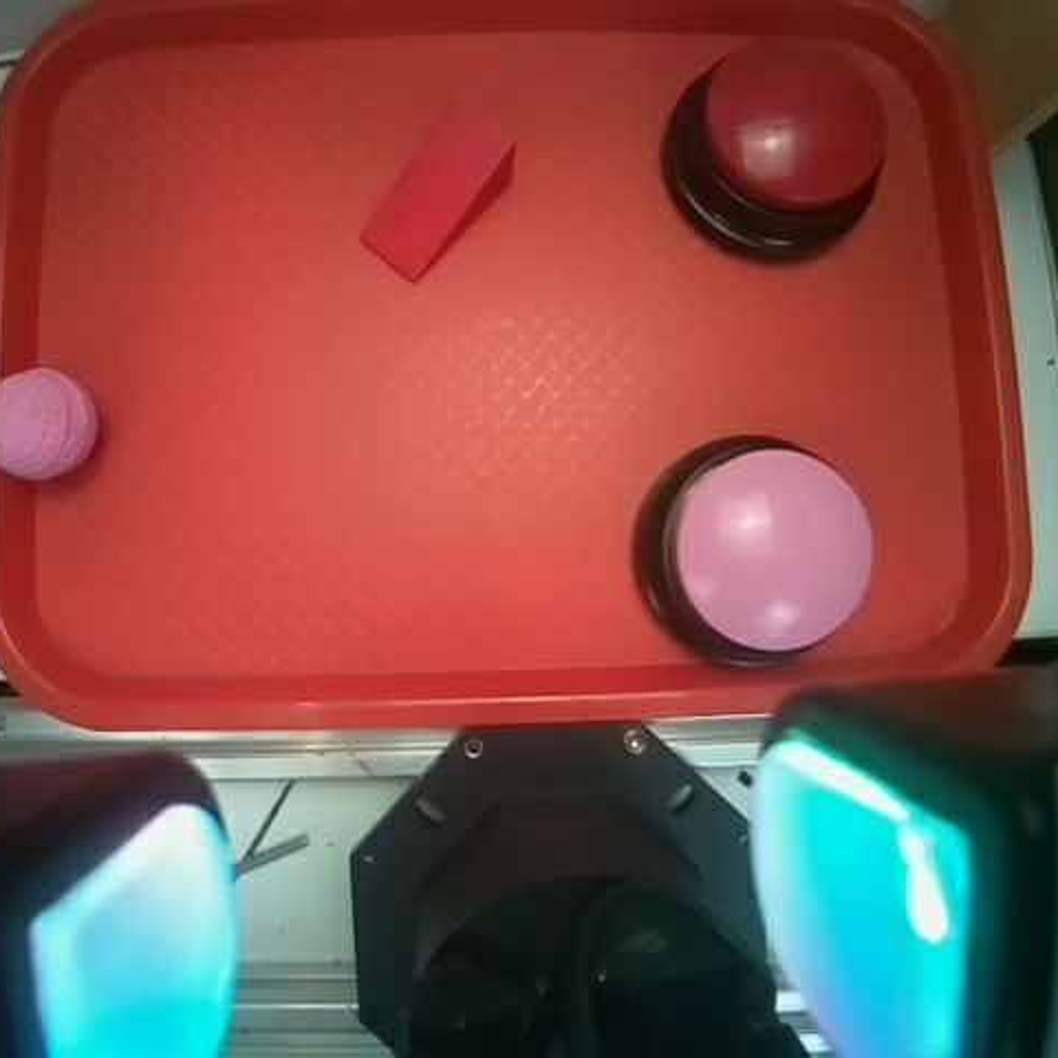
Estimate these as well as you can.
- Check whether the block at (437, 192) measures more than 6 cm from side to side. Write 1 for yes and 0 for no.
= 0
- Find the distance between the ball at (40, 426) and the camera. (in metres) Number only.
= 0.261
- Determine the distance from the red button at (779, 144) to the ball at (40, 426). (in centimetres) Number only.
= 29.2
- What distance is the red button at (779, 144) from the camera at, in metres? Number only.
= 0.261
